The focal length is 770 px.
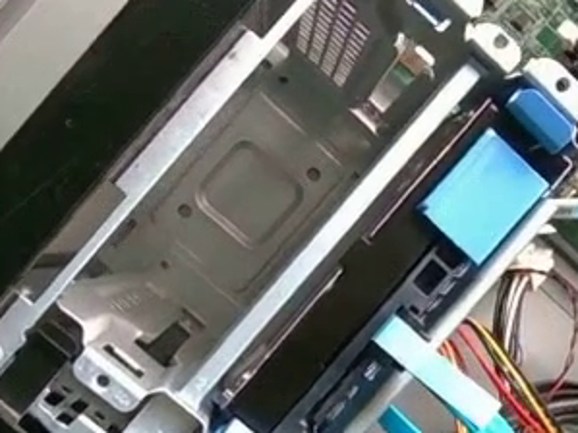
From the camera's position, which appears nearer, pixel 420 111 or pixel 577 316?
pixel 420 111

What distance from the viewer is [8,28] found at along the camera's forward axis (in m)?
0.341

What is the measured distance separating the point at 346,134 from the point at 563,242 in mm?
107

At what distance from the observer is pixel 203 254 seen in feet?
1.099

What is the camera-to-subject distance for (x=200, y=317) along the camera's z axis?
0.332 metres

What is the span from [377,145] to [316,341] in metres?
0.163

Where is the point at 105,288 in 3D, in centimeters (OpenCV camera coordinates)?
(-5.6, 2.3, 23.6)

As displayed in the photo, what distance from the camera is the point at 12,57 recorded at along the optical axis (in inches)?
13.39

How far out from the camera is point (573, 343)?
1.105 feet

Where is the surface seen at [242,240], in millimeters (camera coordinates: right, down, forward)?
(-20, 11, 336)

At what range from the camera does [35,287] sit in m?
0.170

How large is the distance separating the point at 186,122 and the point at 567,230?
0.706 feet

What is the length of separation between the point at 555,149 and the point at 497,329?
5.64 inches

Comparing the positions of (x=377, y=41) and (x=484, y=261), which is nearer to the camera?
(x=484, y=261)

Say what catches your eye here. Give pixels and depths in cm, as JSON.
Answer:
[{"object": "disk", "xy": [348, 314], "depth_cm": 18.6}]

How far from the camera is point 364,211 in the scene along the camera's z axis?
186 mm

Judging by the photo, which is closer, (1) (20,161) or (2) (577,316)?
(1) (20,161)

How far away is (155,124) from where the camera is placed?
0.168 meters
